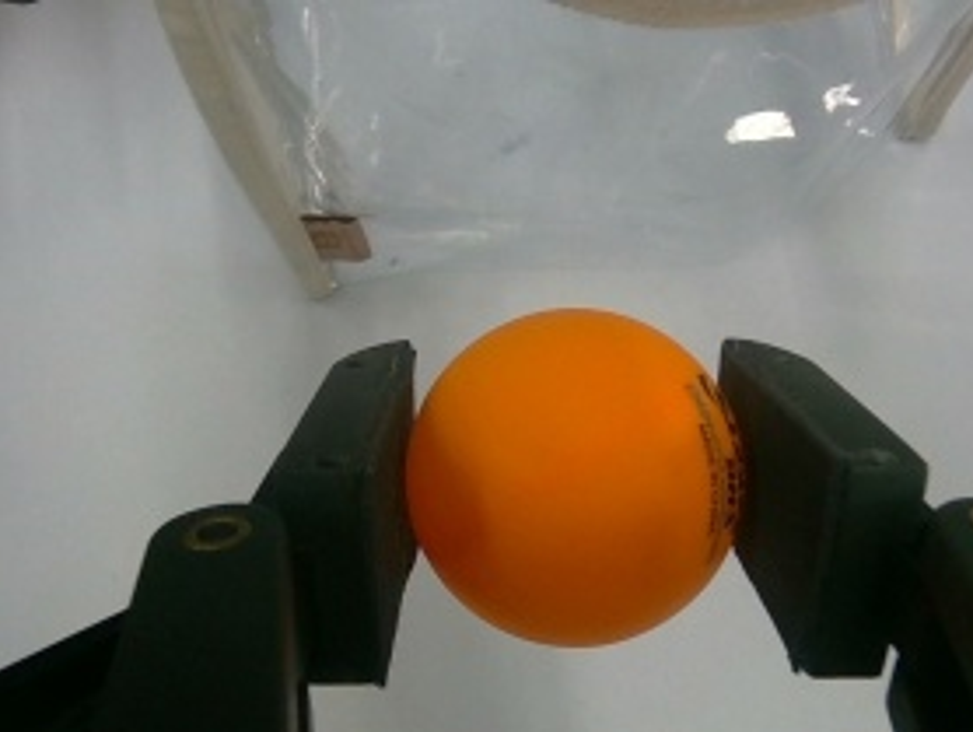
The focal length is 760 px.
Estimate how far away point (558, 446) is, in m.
0.086
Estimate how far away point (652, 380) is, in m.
0.090
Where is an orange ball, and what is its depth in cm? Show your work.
Position in the image: (572, 457)
Edge pixels: (574, 309), (574, 642)
Size in the image = 642 − 309 = 333 px
Physical size ≈ 4.1 cm
Depth = focal length × physical size ÷ size in the image = 760 × 4.1 ÷ 333 = 9.4 cm
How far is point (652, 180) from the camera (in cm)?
28.4
